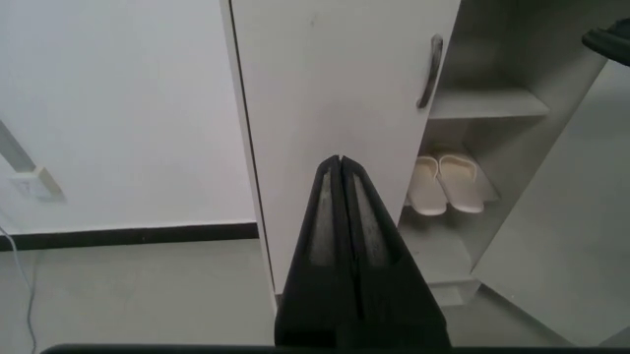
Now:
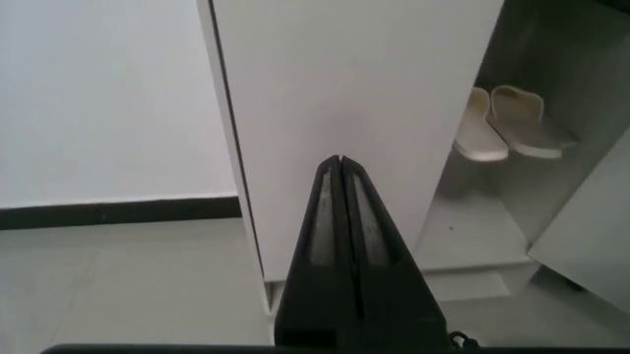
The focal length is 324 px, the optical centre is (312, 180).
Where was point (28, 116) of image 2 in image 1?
[99, 167]
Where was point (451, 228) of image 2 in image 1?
[416, 252]
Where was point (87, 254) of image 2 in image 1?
[134, 268]
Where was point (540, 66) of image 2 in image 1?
[480, 137]
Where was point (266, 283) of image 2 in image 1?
[276, 296]
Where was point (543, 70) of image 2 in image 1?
[482, 140]
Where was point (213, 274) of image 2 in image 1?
[234, 285]
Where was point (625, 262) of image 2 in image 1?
[528, 282]
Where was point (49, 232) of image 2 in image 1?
[103, 250]
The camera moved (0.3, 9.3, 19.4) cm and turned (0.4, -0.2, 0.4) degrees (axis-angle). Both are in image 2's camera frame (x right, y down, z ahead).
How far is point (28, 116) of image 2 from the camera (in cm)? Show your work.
In image 1: (99, 167)
Lens distortion: small
With the camera's turn undone = (99, 167) rotated by (-0.4, 0.2, -0.4) degrees = (101, 171)
Parallax in x = 101 - 28 = 73 px
Pixels from centre = 101 - 312 = -211 px
Depth = (focal length * move right - pixels from centre * move ahead) / parallax = (324 * 0.3 - (-211) * 19.4) / 73 = (97.2 - (-4093.4)) / 73 = 4190.6 / 73 = 57.4 cm
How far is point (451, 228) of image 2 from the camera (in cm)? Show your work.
In image 1: (416, 252)
Lens distortion: small
With the camera's turn undone = (416, 252) rotated by (-0.4, 0.2, -0.4) degrees = (418, 254)
Parallax in x = 418 - 451 = -33 px
Pixels from centre = 418 - 312 = 106 px
Depth = (focal length * move right - pixels from centre * move ahead) / parallax = (324 * 0.3 - 106 * 19.4) / (-33) = (97.2 - 2056.4) / (-33) = -1959.2 / (-33) = 59.4 cm
